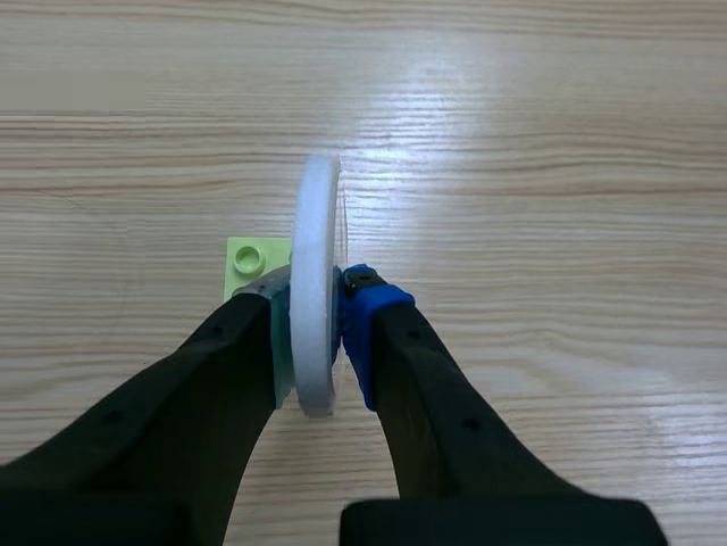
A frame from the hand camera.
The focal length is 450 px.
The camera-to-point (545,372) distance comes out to 19.7 centimeters.
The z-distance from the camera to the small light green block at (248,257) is 19.5 centimeters.
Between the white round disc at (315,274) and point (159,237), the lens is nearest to the white round disc at (315,274).
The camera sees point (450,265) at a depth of 20.4 centimeters.
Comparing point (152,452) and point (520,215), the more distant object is point (520,215).
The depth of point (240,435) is 9.2 centimeters.
